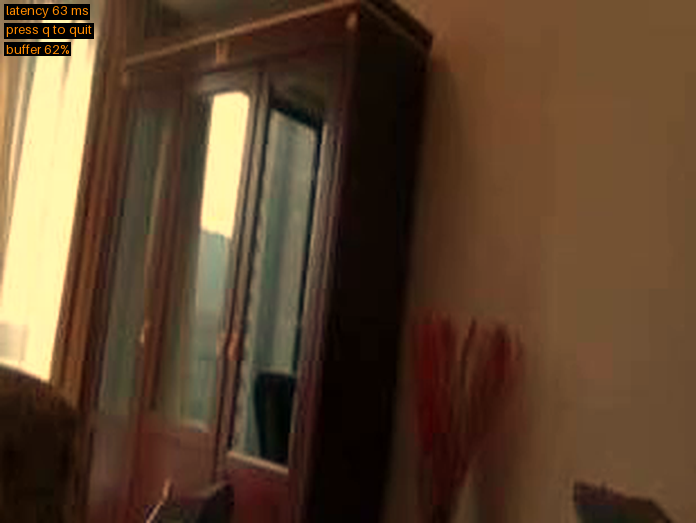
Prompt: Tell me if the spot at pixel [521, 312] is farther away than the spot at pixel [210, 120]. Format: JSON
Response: {"result": false}

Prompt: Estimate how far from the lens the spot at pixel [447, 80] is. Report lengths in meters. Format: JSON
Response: {"result_m": 2.73}

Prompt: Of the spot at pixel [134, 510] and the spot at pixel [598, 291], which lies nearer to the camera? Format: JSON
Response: {"result": "spot at pixel [598, 291]"}

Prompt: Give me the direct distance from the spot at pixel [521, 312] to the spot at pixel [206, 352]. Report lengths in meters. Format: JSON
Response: {"result_m": 1.21}

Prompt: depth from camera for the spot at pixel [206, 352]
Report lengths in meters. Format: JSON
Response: {"result_m": 2.84}

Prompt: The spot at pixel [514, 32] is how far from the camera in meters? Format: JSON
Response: {"result_m": 2.57}

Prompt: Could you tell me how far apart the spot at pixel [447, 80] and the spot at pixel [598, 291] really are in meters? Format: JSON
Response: {"result_m": 0.86}

